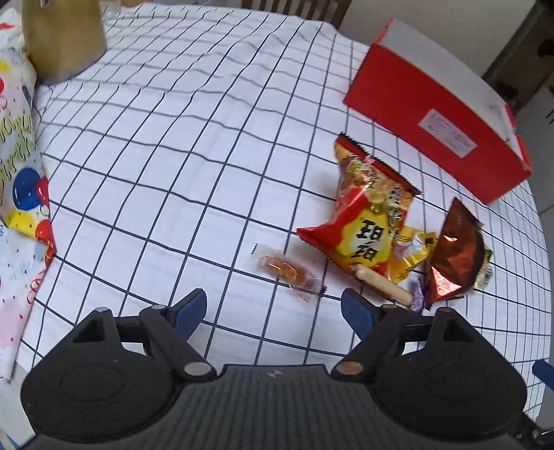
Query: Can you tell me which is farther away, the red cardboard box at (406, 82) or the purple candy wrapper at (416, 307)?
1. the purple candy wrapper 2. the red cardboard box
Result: 2. the red cardboard box
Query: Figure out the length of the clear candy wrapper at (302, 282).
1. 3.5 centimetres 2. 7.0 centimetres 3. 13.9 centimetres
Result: 2. 7.0 centimetres
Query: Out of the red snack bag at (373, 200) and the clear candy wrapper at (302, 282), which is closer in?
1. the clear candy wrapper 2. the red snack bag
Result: 2. the red snack bag
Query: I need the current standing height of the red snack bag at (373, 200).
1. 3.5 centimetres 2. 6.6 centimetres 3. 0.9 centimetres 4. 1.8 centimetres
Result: 2. 6.6 centimetres
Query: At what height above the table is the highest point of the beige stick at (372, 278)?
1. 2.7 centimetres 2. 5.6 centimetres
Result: 1. 2.7 centimetres
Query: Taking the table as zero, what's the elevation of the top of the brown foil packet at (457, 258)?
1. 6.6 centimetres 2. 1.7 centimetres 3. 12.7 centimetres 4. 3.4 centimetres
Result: 1. 6.6 centimetres
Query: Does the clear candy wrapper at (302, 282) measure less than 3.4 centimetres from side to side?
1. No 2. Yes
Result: 2. Yes
